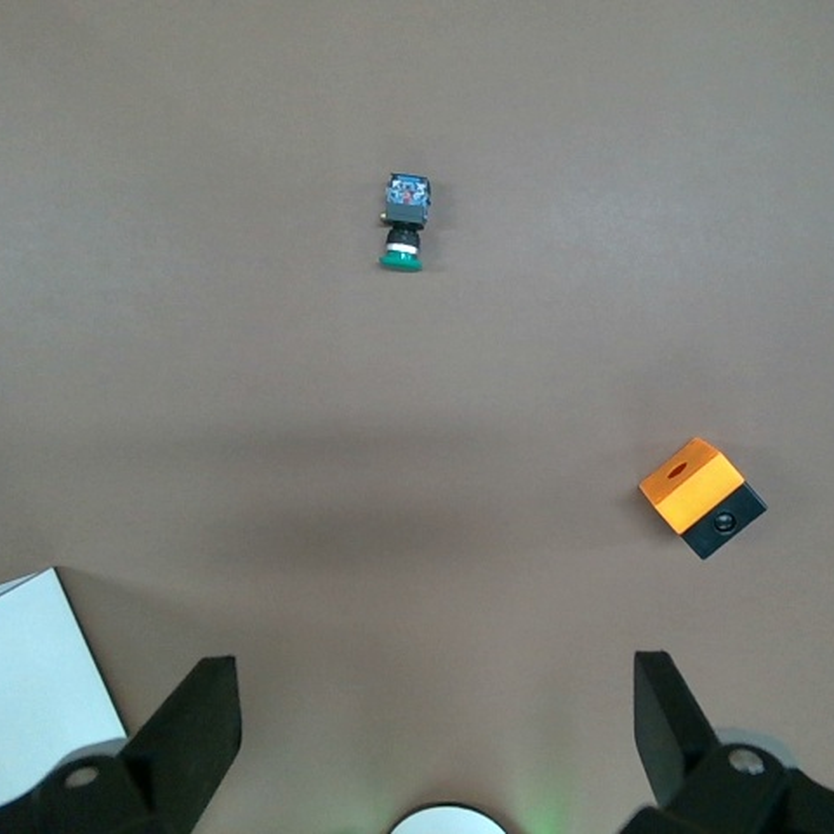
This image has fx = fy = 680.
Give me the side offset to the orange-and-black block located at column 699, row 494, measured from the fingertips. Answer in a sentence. Lining my fingers up with the orange-and-black block located at column 699, row 494 takes a sideways move of 19.7 centimeters to the right.
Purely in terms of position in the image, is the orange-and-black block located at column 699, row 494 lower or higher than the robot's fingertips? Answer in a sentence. The orange-and-black block located at column 699, row 494 is higher in the image.
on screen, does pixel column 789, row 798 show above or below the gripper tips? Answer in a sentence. Pixel column 789, row 798 appears below the gripper tips in the picture.
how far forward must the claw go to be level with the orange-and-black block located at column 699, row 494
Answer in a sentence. The axial distance from the jaws to the orange-and-black block located at column 699, row 494 is 39.5 centimeters.
